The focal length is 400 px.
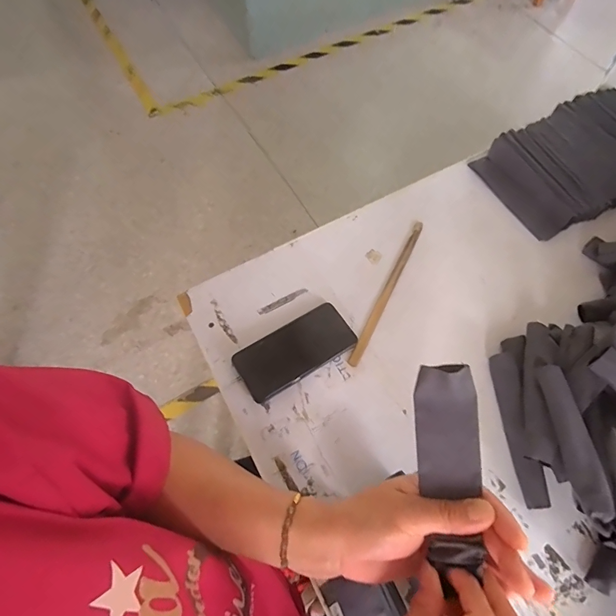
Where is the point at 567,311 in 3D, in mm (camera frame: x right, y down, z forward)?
(377, 6, 581)

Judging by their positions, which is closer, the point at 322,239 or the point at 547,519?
the point at 547,519

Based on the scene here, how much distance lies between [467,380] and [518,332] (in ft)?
1.104

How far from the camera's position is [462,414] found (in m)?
0.291

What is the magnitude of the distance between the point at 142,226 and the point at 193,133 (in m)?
0.536

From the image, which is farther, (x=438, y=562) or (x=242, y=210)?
(x=242, y=210)

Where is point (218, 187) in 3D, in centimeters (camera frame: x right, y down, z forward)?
(-39.5, -53.2, 176.1)

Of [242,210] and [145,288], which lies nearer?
[145,288]

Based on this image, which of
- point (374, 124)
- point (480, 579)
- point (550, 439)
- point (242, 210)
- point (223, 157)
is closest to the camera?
point (480, 579)

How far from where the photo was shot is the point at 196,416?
1280 millimetres

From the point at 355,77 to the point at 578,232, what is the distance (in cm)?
179.4

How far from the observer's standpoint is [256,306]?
1.971 feet

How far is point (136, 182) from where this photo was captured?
1.833 m

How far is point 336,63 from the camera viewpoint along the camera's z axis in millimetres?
2106

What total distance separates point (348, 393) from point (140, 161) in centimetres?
177.4

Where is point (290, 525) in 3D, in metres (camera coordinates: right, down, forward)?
(-0.014, 0.169, 0.311)

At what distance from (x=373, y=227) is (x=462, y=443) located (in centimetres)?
43.7

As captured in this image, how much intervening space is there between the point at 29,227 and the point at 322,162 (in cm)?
138.7

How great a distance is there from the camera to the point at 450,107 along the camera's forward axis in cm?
160.2

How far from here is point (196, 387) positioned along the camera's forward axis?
136.0 cm

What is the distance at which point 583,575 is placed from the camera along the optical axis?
17.80 inches

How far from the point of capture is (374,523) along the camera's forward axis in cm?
28.9

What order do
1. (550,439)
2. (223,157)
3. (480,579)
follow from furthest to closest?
1. (223,157)
2. (550,439)
3. (480,579)
